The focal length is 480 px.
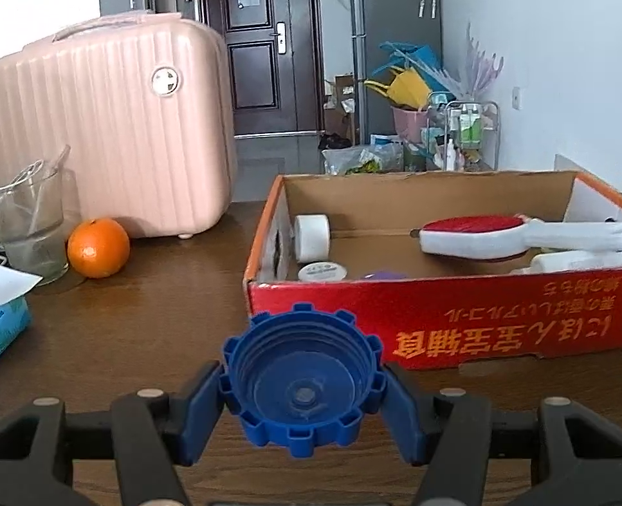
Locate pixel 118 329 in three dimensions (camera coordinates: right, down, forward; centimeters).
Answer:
(-15.7, 6.2, 36.7)

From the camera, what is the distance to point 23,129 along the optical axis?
1.456 ft

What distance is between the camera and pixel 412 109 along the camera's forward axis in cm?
254.3

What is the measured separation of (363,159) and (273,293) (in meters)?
2.560

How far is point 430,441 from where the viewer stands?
0.312 feet

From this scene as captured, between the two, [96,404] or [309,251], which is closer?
[96,404]

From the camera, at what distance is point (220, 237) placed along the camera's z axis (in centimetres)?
52.3

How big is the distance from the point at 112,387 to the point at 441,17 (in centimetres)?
304.0

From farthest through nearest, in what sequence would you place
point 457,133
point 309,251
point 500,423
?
point 457,133 > point 309,251 > point 500,423

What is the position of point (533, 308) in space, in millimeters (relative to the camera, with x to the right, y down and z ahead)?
(140, 34, 279)

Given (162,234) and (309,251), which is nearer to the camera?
(309,251)

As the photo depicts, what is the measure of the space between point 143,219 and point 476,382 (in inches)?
14.80

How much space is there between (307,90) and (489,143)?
2.974 meters

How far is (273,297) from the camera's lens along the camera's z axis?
10.92 inches

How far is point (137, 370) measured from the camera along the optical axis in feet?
1.042

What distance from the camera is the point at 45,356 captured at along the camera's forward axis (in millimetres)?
332

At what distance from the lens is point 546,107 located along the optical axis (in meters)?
1.504
